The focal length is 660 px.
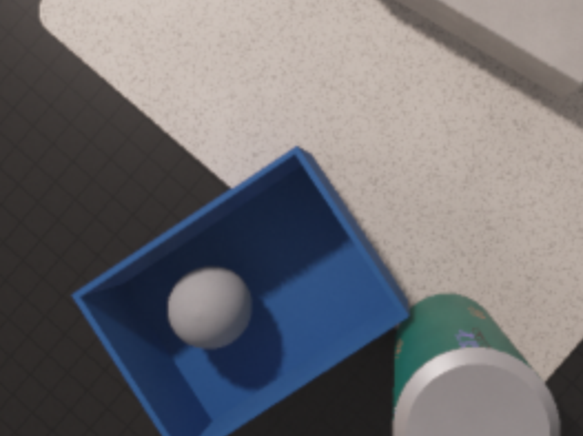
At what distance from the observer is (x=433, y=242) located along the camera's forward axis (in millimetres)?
333

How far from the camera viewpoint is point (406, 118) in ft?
1.10

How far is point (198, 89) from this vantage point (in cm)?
35.2

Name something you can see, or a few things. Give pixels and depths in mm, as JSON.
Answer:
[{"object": "bin", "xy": [287, 288], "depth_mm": 344}, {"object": "can", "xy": [468, 408], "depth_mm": 202}, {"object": "ball", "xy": [209, 308], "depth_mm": 310}]

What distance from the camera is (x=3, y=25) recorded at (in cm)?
37.0

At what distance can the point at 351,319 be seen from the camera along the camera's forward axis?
0.34 meters

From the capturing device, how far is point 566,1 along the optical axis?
0.927 ft
